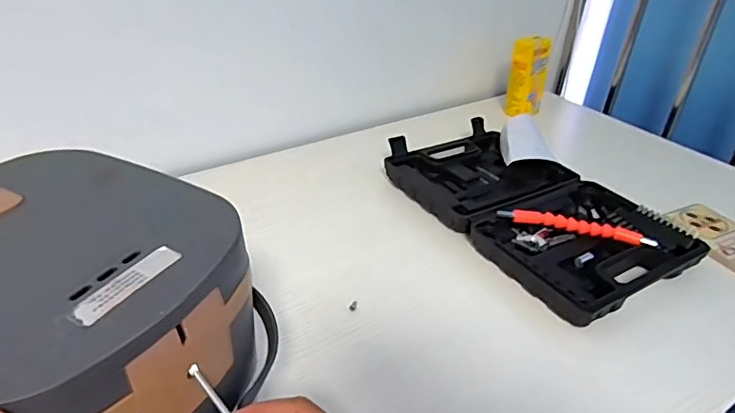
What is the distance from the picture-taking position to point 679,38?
967 millimetres

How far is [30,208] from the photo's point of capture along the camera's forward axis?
32.1 cm

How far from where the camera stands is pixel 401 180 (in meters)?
0.704

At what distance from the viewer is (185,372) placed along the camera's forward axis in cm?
27.9

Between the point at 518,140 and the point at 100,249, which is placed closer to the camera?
the point at 100,249

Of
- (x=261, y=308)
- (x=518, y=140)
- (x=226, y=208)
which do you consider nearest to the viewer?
(x=226, y=208)

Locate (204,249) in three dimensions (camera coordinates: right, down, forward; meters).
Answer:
(-0.088, 0.023, 0.291)

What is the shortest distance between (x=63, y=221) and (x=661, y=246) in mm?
573

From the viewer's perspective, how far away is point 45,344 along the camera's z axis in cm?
23.5

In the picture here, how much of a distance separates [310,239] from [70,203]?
0.318m

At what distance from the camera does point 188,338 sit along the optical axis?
0.274 meters

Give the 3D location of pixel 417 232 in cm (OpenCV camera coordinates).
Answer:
(6.0, 3.1, 65.2)

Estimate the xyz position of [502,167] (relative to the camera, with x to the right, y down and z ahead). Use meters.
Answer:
(0.193, -0.056, 0.767)

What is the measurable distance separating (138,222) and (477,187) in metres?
0.471

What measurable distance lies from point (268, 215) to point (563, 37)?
784mm

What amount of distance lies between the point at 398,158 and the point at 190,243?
456 mm

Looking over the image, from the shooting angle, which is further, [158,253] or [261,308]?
[261,308]

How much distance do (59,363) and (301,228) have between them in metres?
0.413

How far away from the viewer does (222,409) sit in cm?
28.3

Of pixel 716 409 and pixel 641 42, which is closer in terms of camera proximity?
pixel 716 409

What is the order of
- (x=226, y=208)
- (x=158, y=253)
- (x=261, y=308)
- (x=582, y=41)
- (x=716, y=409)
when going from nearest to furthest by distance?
(x=158, y=253), (x=226, y=208), (x=261, y=308), (x=716, y=409), (x=582, y=41)

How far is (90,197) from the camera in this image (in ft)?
1.092

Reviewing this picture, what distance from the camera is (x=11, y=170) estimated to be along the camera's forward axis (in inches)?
13.98
